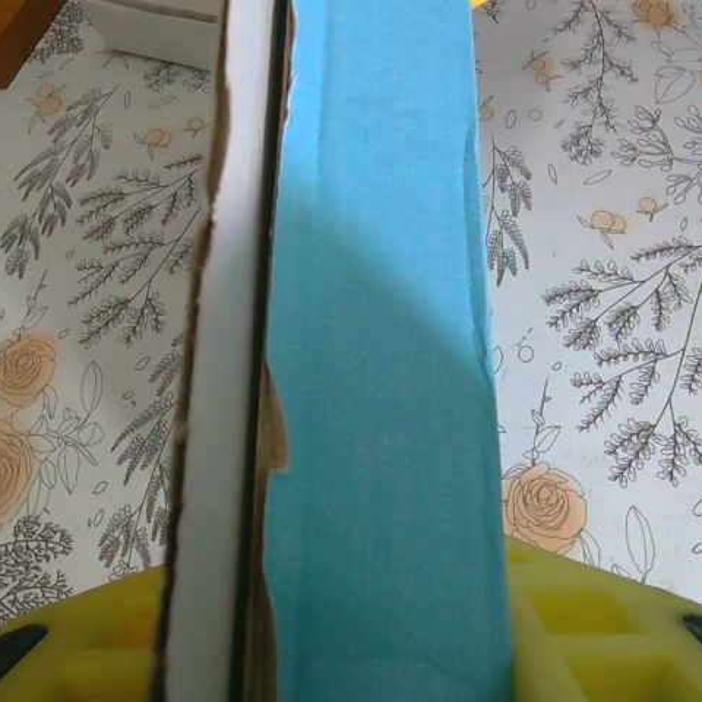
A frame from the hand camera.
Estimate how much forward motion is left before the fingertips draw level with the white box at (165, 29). 227 millimetres
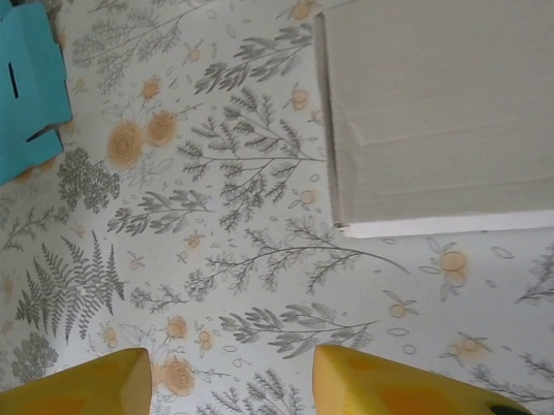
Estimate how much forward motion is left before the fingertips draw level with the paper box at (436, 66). 158 millimetres
